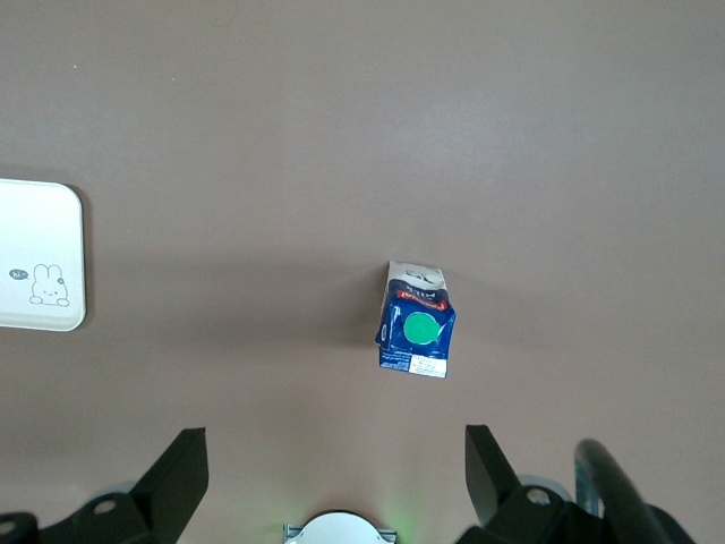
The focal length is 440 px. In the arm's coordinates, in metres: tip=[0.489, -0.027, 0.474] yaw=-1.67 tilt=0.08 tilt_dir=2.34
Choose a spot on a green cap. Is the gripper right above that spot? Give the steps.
Green cap: pixel (421, 329)
Where the gripper would land: (371, 257)
Gap right in the image ≈ 0.056 m
Gap up in the image ≈ -0.045 m
Image right, in the arm's axes = (cos(yaw), sin(yaw)) = (cos(-1.67), sin(-1.67)) = (-0.099, -0.995)
Image up, in the arm's axes = (-sin(yaw), cos(yaw)) = (0.995, -0.099)
Move = gap right · image right + gap up · image up = 0.056 · (-0.099, -0.995) + (-0.045) · (0.995, -0.099) = (-0.050, -0.051) m
Goal = tip + move = (0.489, -0.027) + (-0.050, -0.051) = (0.439, -0.078) m
Distance to move = √((-0.050)² + (-0.051)²) = 0.071 m
Lined up (within 0.02 m)? 0.071 ≥ 0.02, so no
